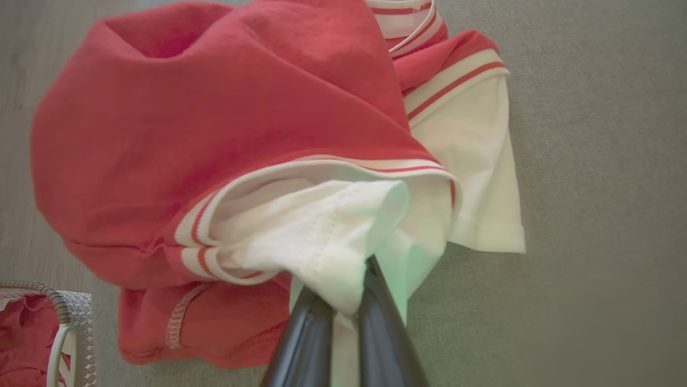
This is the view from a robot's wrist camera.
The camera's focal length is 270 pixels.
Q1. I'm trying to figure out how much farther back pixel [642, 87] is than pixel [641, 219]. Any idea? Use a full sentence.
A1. Measured from the camera, pixel [642, 87] sits behind pixel [641, 219] by 2.0 in.

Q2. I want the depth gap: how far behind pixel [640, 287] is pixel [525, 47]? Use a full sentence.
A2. Along the viewing axis, pixel [525, 47] lies beyond pixel [640, 287] by 3.1 in.

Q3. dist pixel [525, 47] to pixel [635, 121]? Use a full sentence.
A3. In the real scene, pixel [525, 47] and pixel [635, 121] are separated by 4.6 in, point to point.

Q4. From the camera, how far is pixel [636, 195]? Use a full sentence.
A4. The estimated depth of pixel [636, 195] from the camera is 7.8 in.

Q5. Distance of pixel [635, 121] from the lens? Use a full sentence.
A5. Pixel [635, 121] is at a depth of 8.9 in.

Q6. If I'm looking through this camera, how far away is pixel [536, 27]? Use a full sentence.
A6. Pixel [536, 27] sits 10.0 in from the camera.

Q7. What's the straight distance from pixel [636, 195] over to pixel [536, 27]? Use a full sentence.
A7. A string stretched from pixel [636, 195] to pixel [536, 27] would measure 7.0 in.

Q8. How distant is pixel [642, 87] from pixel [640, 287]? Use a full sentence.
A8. From pixel [640, 287] to pixel [642, 87] it is 7.9 in.

